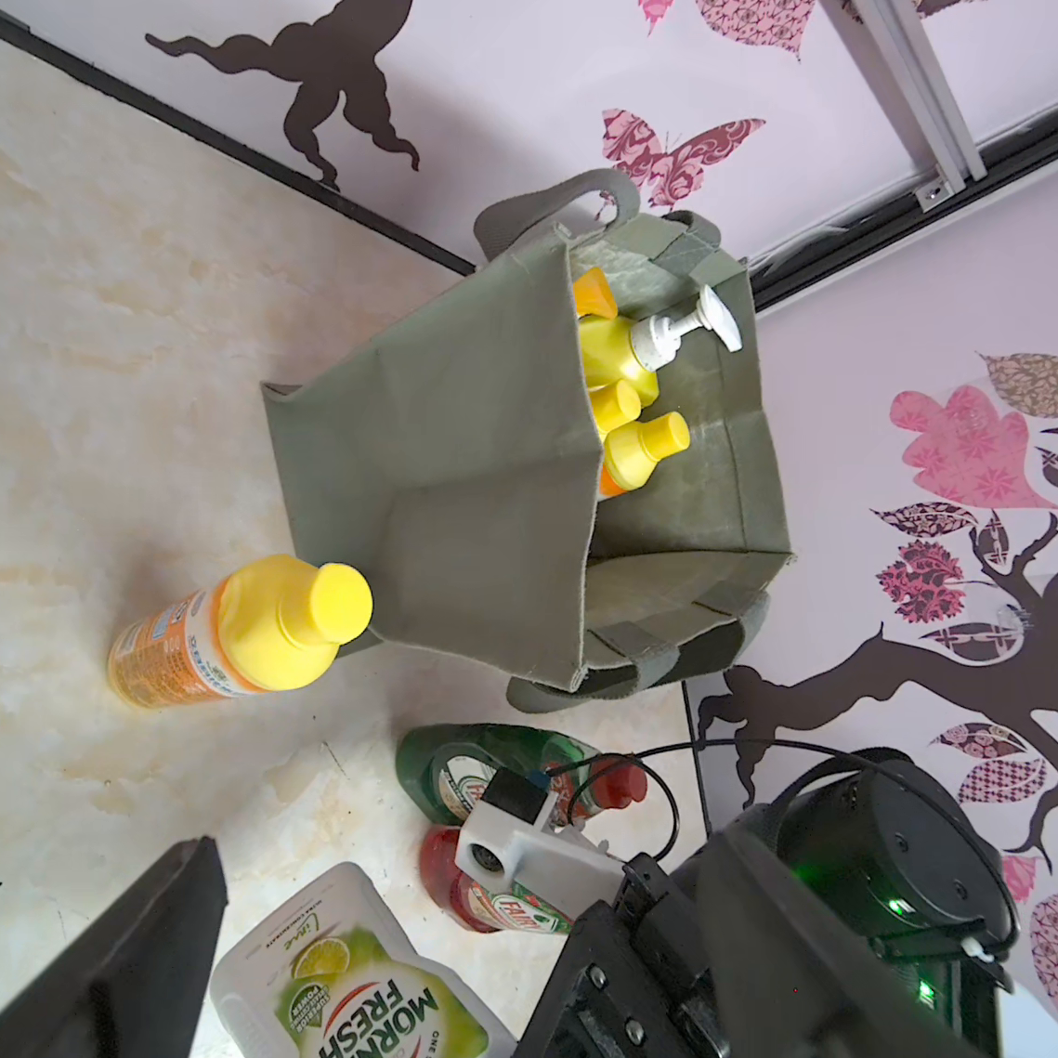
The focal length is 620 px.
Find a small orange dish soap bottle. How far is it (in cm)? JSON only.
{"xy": [249, 636], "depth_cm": 24.6}
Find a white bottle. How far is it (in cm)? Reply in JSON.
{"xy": [348, 1020], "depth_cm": 26.4}
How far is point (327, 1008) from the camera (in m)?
0.27
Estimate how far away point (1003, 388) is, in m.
0.68
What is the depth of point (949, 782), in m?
0.68
